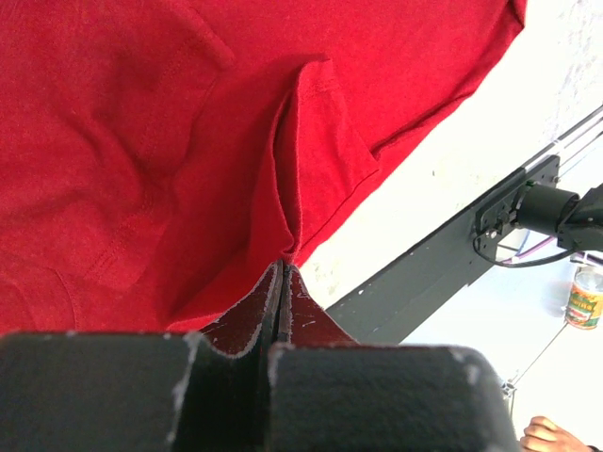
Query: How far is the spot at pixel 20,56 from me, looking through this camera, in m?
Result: Maybe 0.167 metres.
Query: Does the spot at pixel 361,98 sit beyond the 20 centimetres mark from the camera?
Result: Yep
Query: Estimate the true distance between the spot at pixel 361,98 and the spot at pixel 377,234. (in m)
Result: Around 0.135 metres, point to point.
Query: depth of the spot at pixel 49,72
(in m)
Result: About 0.174 metres from the camera.
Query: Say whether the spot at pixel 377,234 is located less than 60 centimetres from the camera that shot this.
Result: Yep
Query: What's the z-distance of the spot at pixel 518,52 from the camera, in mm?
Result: The spot at pixel 518,52 sits about 407 millimetres away.
